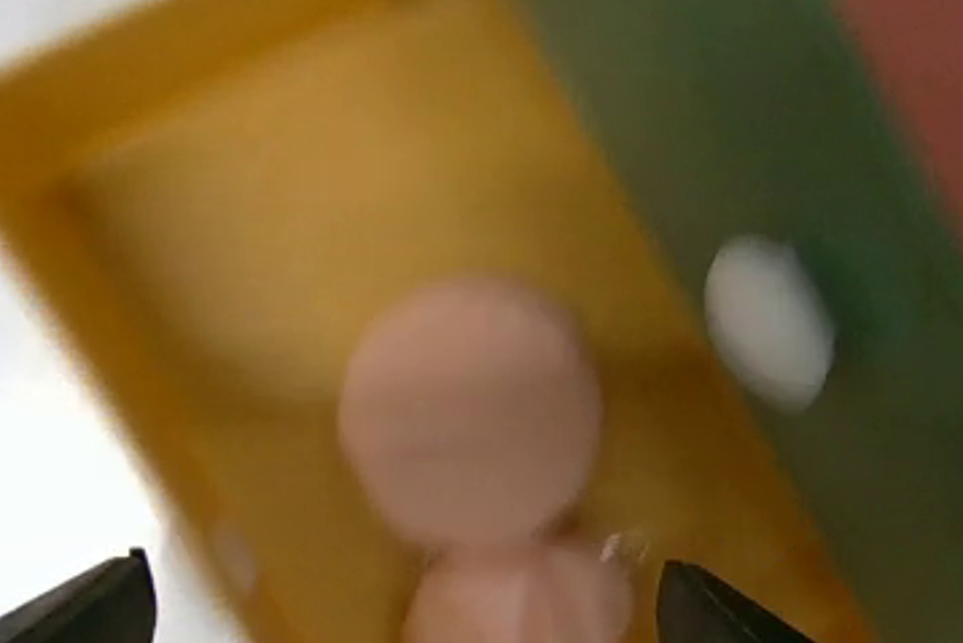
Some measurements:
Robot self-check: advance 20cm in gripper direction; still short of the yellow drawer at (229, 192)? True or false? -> False
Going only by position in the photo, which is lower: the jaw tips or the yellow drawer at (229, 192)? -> The jaw tips
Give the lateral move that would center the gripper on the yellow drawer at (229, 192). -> 4.2cm left
